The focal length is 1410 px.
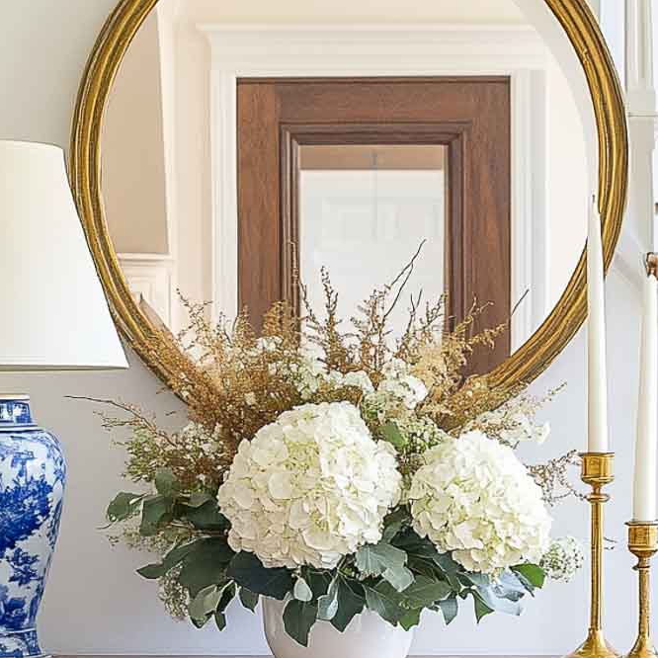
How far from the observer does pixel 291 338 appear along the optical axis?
1845mm

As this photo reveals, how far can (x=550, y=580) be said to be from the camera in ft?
6.48

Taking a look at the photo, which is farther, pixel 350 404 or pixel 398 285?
pixel 398 285

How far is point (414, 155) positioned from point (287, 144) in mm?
177

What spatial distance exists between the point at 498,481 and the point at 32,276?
0.56 m

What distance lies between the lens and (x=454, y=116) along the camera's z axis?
1.99 m

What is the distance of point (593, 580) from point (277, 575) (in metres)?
0.42

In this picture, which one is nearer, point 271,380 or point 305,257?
point 271,380

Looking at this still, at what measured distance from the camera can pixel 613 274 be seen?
2014 millimetres

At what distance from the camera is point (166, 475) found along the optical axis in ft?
5.59

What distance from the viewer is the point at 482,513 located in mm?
1535

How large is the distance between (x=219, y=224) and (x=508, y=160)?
41 centimetres

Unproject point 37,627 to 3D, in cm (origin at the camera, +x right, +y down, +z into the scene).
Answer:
(-40, 40, 189)

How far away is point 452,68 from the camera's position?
78.5 inches

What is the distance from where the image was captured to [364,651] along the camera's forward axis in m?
1.64

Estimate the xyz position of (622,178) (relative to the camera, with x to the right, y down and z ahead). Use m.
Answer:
(0.41, -0.21, 1.99)

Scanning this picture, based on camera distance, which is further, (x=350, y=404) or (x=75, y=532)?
(x=75, y=532)

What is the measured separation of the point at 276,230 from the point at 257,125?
0.15 m

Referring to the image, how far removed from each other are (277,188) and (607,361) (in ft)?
1.74

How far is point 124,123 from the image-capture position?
1995 millimetres

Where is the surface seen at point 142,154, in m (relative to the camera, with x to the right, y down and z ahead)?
(-0.26, -0.24, 1.99)
